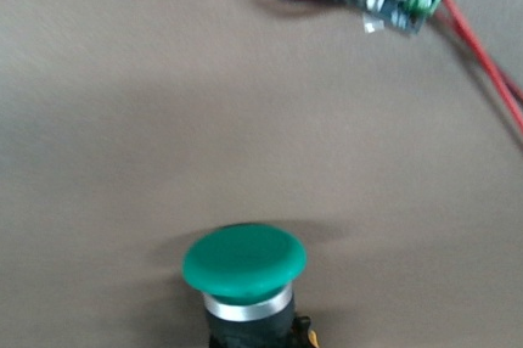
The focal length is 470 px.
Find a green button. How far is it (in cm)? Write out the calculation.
Position in the image: (241, 264)
Endpoints: (183, 264), (304, 264)
Size in the image = 304 − 183 = 121 px
Physical size ≈ 3.8 cm
Distance = focal length × physical size ÷ size in the image = 470 × 3.8 ÷ 121 = 14.8 cm
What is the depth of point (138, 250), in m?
0.166
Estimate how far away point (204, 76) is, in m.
0.150
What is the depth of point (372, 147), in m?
0.157
